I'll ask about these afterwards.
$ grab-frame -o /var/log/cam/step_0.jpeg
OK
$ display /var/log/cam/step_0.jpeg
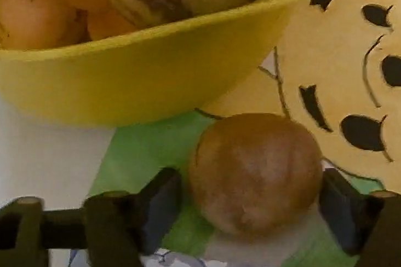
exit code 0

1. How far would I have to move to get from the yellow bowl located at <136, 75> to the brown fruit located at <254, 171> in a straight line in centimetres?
Around 4.8 centimetres.
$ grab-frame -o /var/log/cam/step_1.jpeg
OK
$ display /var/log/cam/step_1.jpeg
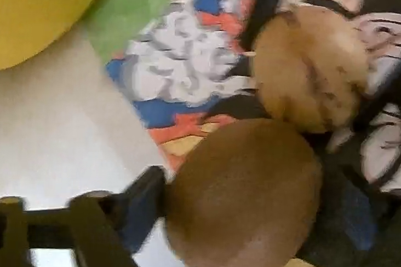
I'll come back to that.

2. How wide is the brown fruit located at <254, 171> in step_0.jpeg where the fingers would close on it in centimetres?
About 4.7 centimetres across.
